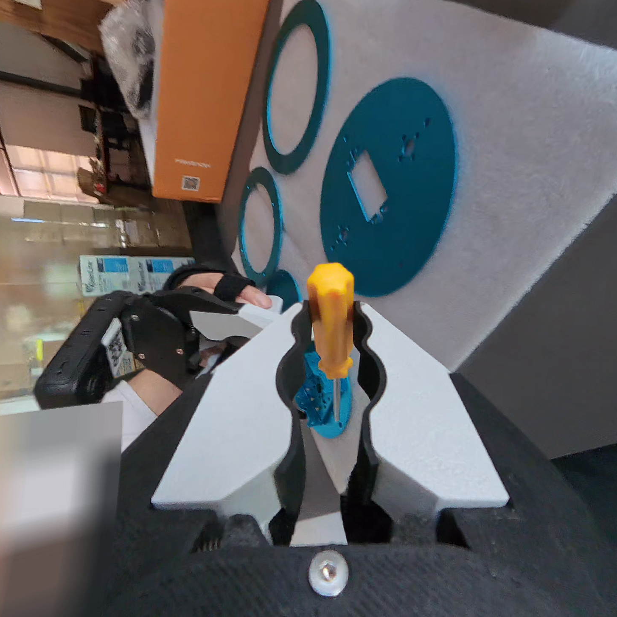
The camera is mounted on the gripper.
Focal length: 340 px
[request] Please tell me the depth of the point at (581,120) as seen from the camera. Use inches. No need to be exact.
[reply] Looks like 5 inches.
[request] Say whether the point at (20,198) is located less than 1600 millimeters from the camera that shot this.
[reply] nope
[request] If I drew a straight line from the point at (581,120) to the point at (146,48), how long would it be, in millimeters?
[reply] Around 545 millimeters.
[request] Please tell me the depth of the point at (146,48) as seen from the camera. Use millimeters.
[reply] I'd say 488 millimeters.
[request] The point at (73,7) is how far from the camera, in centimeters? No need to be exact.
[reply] It's 210 centimeters away.
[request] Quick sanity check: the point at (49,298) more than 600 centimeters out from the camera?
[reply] nope
